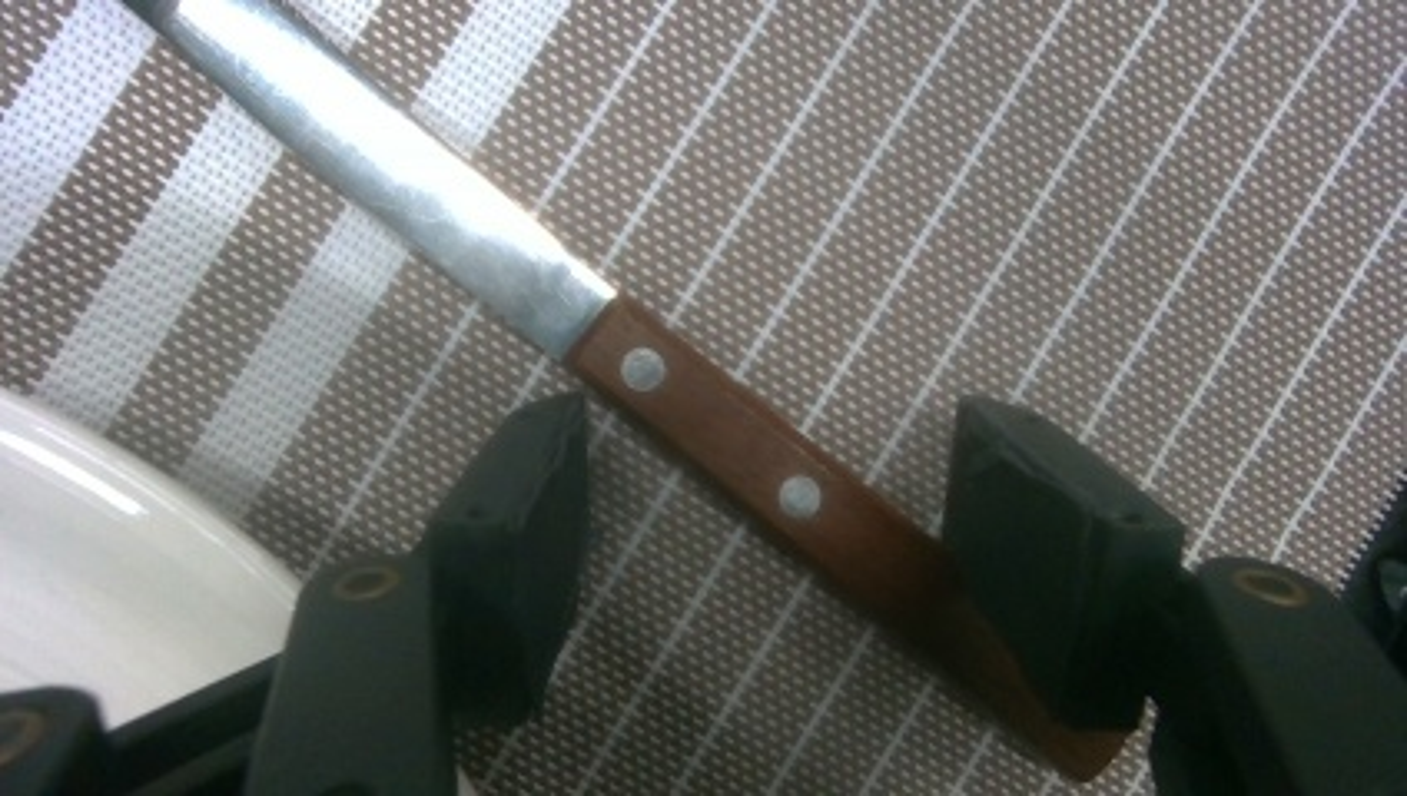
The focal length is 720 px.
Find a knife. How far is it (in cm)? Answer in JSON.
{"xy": [247, 41], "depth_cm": 10.3}
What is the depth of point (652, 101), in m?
0.11
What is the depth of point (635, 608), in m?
0.11
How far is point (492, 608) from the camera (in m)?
0.07
